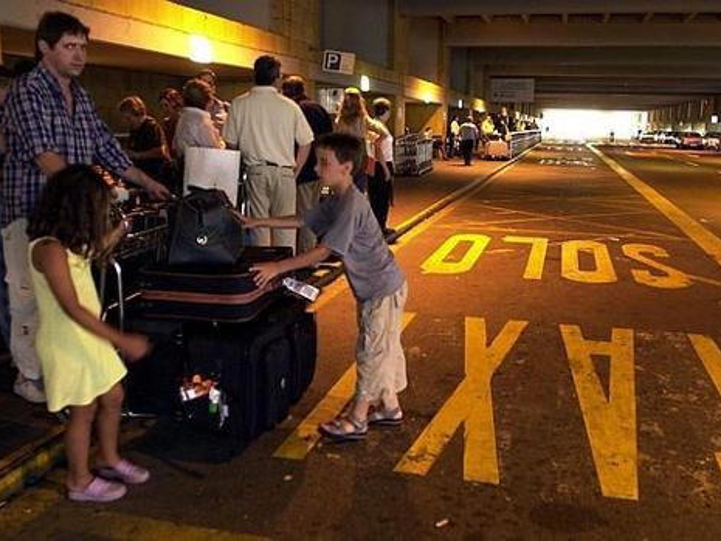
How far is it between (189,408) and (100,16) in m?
7.21

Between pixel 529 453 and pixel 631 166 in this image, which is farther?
pixel 631 166

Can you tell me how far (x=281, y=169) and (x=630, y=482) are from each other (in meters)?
4.03

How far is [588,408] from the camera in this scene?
4.44 m

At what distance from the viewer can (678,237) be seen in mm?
10913

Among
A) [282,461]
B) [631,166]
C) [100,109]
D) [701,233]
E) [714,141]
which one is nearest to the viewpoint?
[282,461]

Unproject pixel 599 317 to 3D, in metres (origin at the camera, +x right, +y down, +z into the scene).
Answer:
(2.17, 0.42, 6.49)

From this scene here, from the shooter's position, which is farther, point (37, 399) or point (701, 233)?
point (701, 233)

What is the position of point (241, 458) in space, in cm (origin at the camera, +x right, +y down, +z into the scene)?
(-62, 98, 382)

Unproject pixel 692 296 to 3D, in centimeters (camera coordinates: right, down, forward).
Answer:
(337, 27, 721)

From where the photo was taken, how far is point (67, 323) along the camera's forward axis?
3151mm

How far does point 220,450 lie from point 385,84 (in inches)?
801

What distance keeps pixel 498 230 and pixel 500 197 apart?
5.03 meters

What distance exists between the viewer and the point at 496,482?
355 centimetres

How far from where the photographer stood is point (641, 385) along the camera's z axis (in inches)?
190

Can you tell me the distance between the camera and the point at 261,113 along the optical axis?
6244mm

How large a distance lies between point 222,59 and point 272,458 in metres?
10.1

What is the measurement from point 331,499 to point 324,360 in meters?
1.99

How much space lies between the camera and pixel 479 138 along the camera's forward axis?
33980 millimetres

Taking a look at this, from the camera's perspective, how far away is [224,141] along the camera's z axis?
6.55 metres

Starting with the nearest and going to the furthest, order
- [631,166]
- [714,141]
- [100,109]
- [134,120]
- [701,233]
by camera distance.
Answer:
[134,120], [701,233], [100,109], [631,166], [714,141]

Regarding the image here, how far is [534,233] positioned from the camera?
1129 cm

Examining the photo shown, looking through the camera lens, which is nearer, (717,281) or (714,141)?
(717,281)
